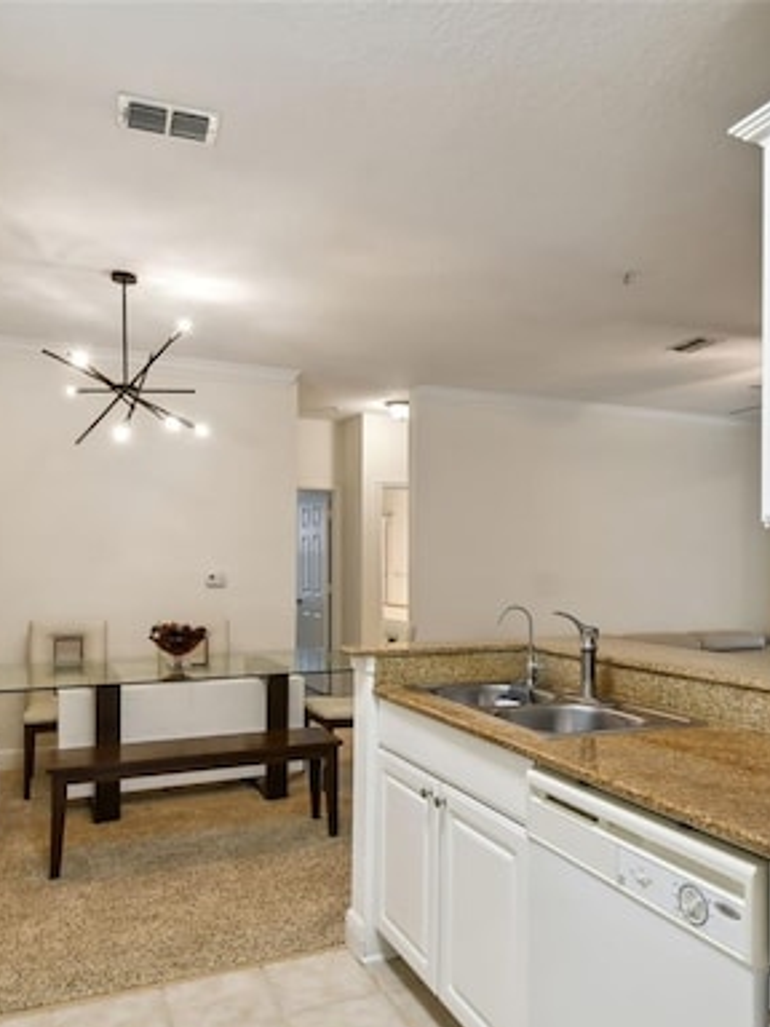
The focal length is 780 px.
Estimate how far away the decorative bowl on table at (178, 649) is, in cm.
397.7
